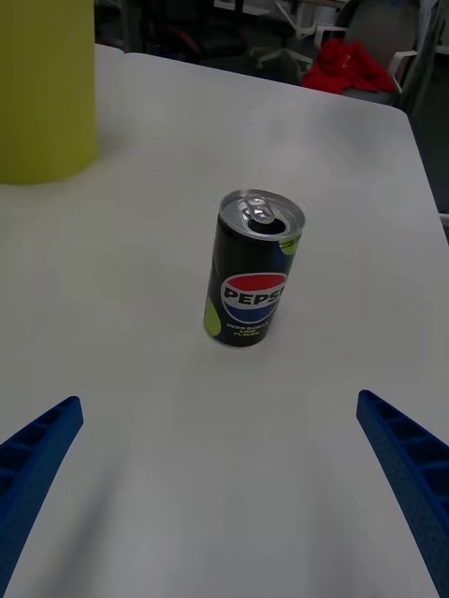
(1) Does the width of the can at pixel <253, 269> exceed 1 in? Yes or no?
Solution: Yes
